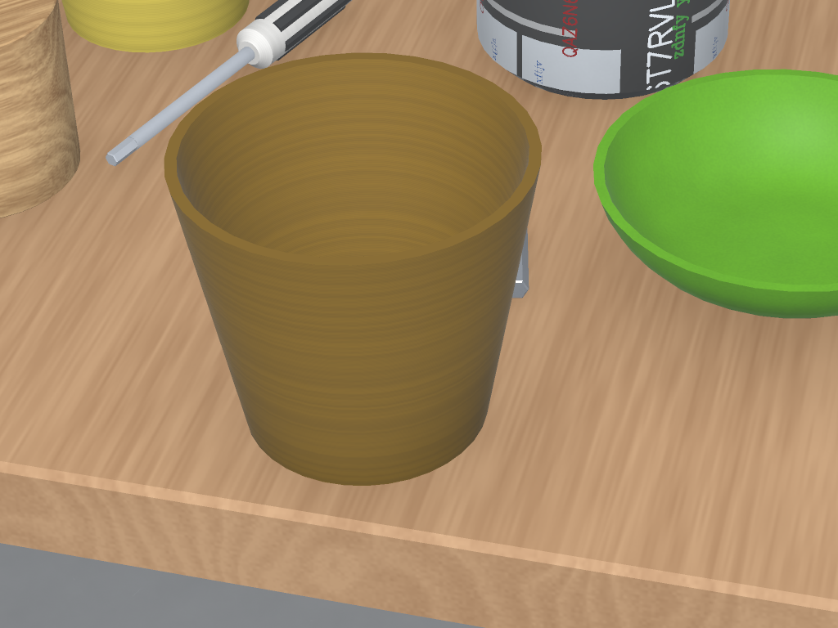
Q: Straight-line distance, the cup at 355,187 to the surface at 479,370? Answer in a sentence.
A: In the real scene, the cup at 355,187 and the surface at 479,370 are separated by 6.7 cm, point to point.
Q: Along the viewing direction, how far away is the cup at 355,187? Answer in a sentence.
A: The z-distance from the camera to the cup at 355,187 is 58.8 cm.
Q: What is the distance between the camera and the screwdriver at 253,50? Answer in a sentence.
A: The range from the camera to the screwdriver at 253,50 is 71.0 cm.
Q: I'd like to know the distance between the surface at 767,173 and the screwdriver at 253,50. Answer in a sentence.
A: distance from the surface at 767,173 to the screwdriver at 253,50 is roughly 16.9 cm
Q: 40 cm: is the surface at 71,519 farther than that from the camera?
A: yes
Q: Estimate the distance between the camera and the surface at 208,208. Answer in a sentence.
A: The surface at 208,208 has a depth from the camera of 55.9 cm.
